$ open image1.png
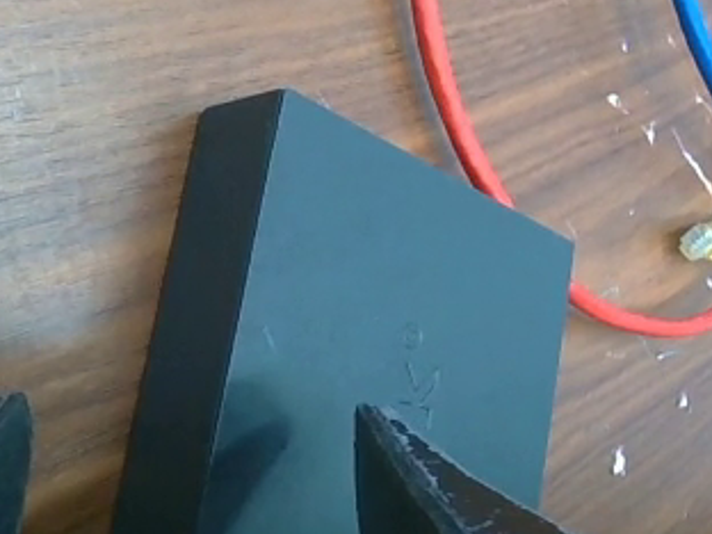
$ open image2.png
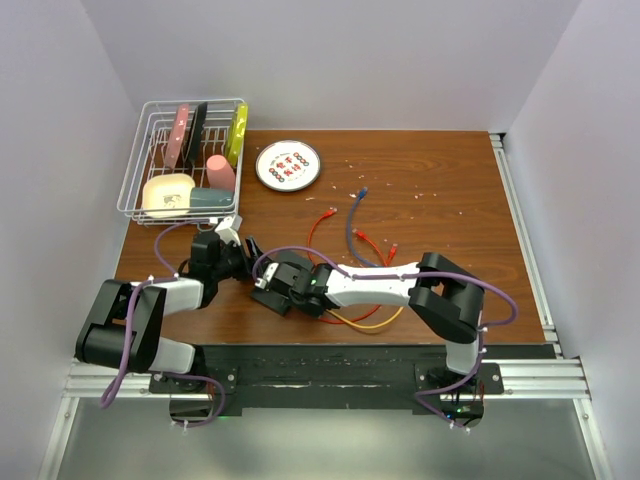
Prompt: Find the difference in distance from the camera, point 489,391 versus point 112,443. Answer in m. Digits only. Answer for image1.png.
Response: 0.040

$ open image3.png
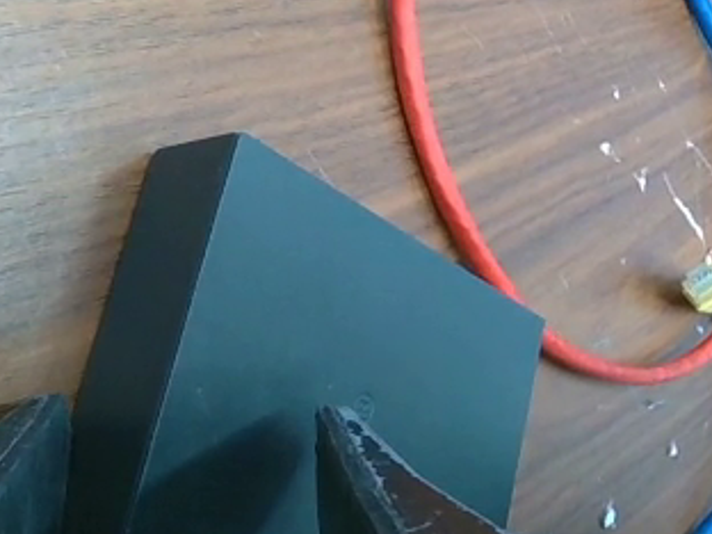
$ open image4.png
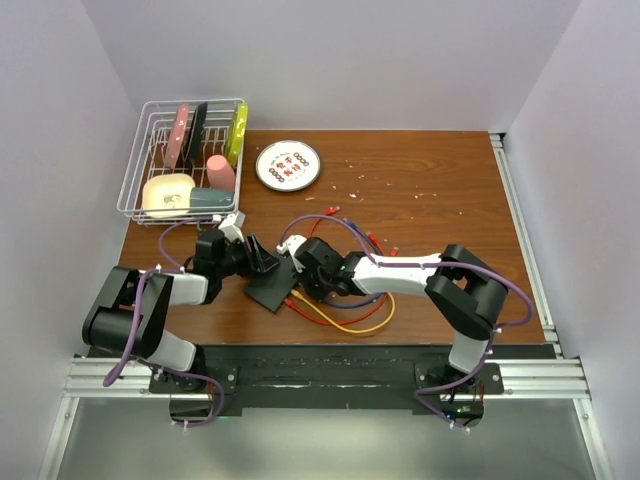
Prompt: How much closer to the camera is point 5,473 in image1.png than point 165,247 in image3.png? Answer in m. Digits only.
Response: 0.021

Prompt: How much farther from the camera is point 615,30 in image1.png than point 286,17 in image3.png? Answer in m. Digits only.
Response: 0.105

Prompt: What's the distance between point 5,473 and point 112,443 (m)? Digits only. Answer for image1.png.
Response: 0.034

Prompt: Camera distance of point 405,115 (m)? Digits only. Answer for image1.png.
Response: 0.220

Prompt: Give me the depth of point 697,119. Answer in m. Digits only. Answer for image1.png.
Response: 0.334

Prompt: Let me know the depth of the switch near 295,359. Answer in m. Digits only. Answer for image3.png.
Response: 0.153

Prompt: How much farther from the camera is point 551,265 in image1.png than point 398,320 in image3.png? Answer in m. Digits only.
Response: 0.045

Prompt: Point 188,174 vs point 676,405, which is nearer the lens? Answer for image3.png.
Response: point 188,174

